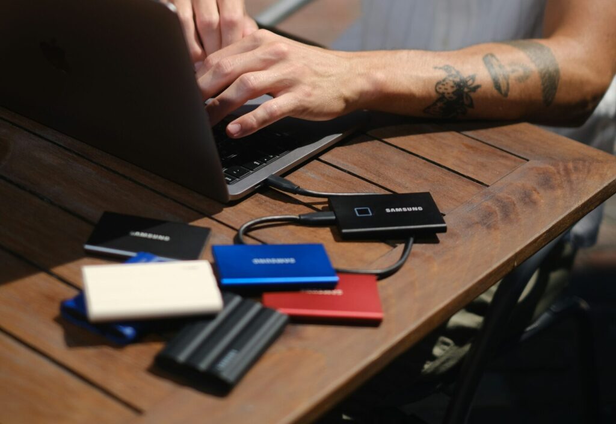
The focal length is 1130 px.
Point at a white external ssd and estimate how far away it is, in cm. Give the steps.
Location: (150, 290)
Endpoints: (84, 293), (217, 288)
Apparent size = √((217 − 84)² + (293 − 288)²) = 133 px
Real size ≈ 8.3 cm
Distance = focal length × real size / apparent size = 1130 × 8.3 / 133 = 70.5 cm
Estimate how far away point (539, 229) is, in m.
0.83
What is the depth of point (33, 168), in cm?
86.1
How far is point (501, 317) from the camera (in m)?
0.93
